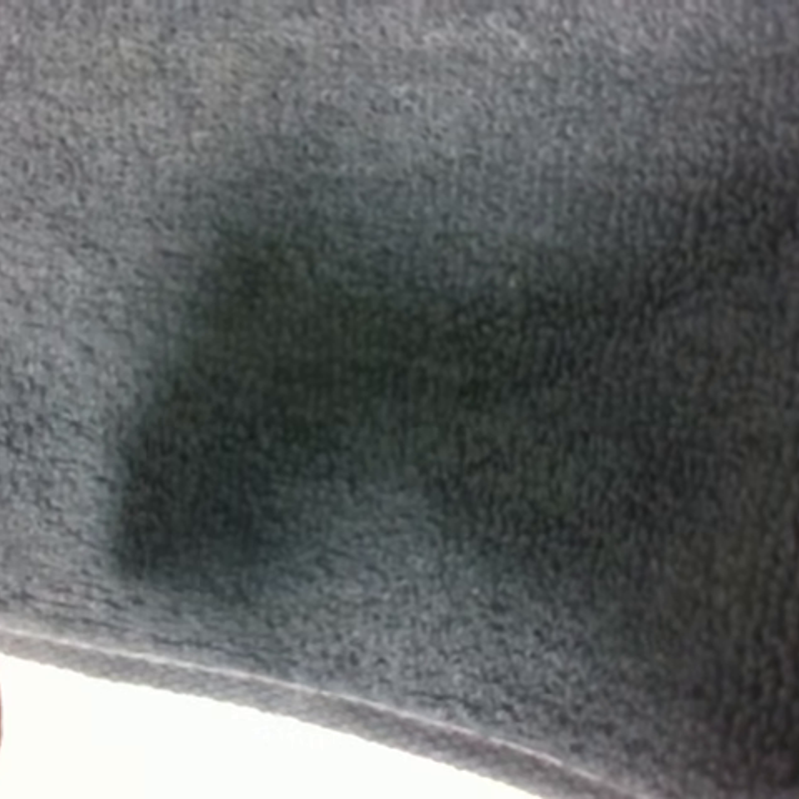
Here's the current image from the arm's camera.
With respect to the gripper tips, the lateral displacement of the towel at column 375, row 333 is 2 millimetres to the left.
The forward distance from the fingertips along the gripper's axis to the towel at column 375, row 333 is 15 millimetres.
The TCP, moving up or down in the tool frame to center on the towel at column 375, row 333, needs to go 36 millimetres up.
